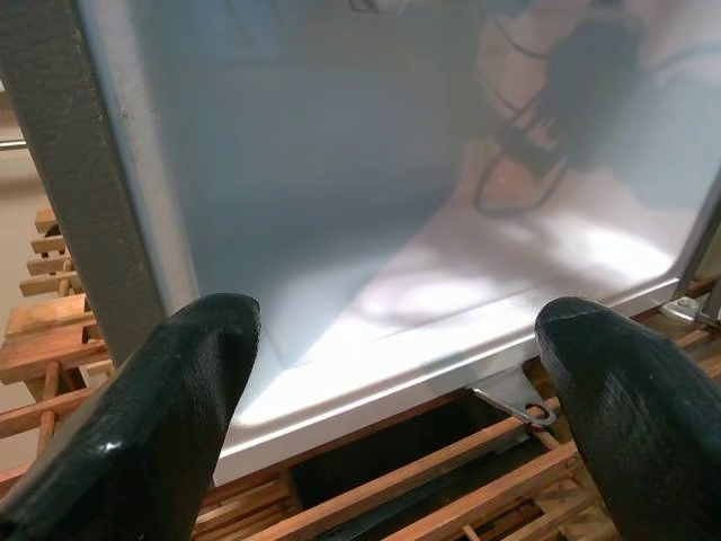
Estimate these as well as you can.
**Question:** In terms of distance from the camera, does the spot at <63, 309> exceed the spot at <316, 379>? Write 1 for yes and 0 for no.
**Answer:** 1

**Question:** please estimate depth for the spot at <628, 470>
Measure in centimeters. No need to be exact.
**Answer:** I'd say 7 centimeters.

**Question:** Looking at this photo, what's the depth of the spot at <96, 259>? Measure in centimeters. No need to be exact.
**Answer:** Approximately 14 centimeters.

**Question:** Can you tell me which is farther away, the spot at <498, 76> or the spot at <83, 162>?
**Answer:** I think the spot at <498, 76>.

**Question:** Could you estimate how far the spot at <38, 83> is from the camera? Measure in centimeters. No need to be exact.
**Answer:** Close to 11 centimeters.

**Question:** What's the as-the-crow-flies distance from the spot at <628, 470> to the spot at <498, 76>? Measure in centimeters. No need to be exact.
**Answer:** Straight line: 40 centimeters.

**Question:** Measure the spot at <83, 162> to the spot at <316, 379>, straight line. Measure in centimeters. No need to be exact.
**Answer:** I'd say 16 centimeters.

